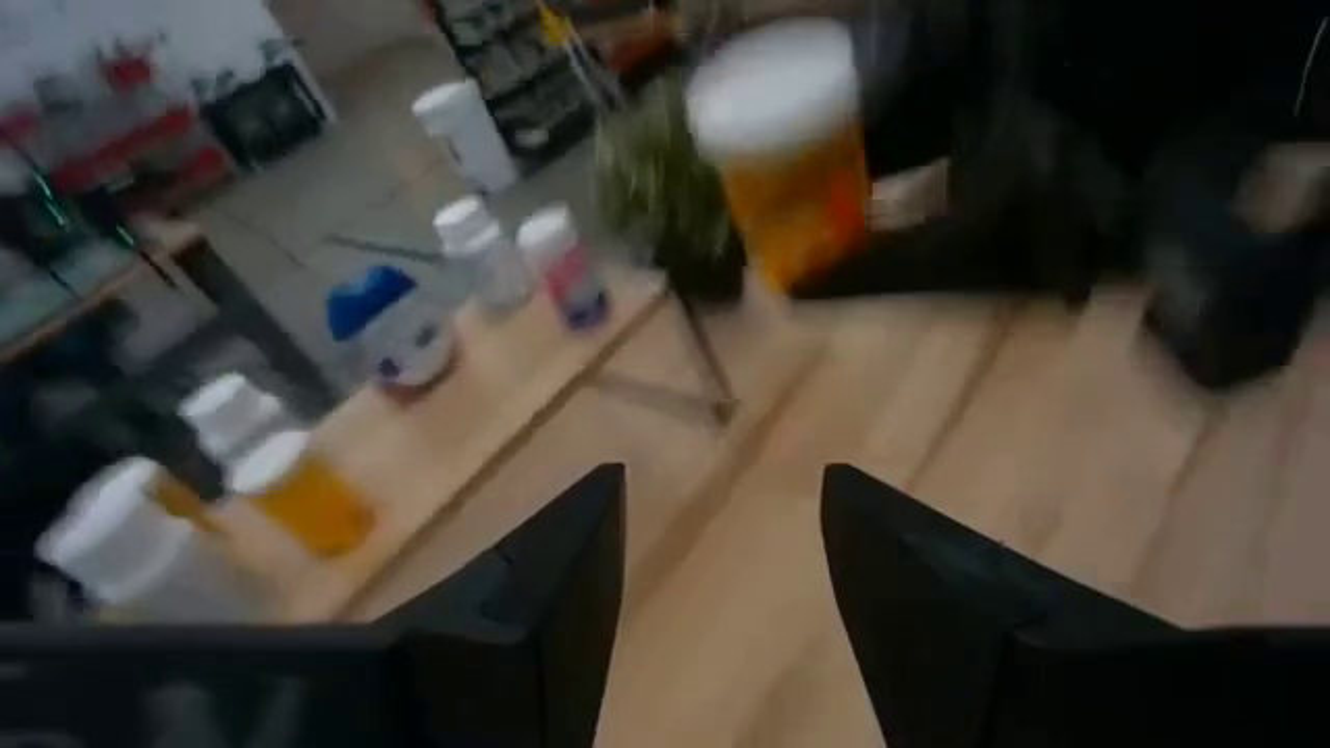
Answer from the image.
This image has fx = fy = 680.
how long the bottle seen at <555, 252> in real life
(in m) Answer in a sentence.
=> Tip to tip, the bottle seen at <555, 252> measures about 0.087 metres.
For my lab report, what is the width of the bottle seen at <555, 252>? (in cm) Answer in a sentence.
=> The span of the bottle seen at <555, 252> from edge to edge is 3.6 centimetres.
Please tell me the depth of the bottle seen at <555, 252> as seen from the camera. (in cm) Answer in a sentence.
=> In this image, the depth of the bottle seen at <555, 252> is roughly 44.1 centimetres.
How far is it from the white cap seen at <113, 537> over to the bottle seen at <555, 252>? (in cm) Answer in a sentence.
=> Taking depth into account, the white cap seen at <113, 537> and the bottle seen at <555, 252> are 27.7 centimetres apart.
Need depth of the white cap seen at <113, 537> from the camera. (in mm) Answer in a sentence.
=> The distance from the camera to the white cap seen at <113, 537> is 317 millimetres.
